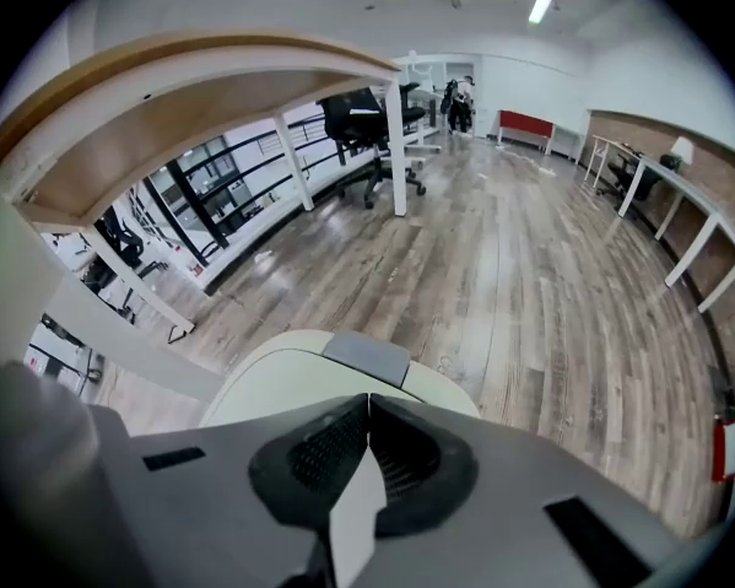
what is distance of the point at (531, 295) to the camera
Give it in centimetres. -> Roughly 59.3 cm
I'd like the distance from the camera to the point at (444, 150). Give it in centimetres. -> Roughly 221.9 cm
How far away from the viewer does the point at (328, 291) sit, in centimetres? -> Roughly 75.4 cm
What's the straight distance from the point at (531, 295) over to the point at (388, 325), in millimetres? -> Roughly 589 mm
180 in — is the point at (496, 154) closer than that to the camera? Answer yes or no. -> Yes
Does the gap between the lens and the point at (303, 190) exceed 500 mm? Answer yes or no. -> Yes
